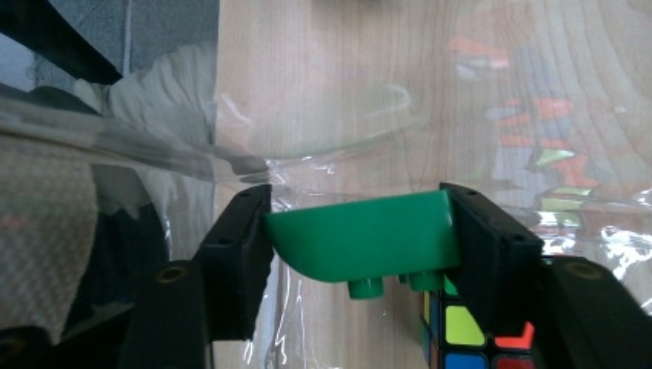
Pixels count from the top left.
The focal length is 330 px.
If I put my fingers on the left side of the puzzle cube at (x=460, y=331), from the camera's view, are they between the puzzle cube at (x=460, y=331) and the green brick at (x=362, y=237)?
yes
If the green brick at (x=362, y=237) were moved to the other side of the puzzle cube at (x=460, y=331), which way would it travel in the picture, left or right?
right
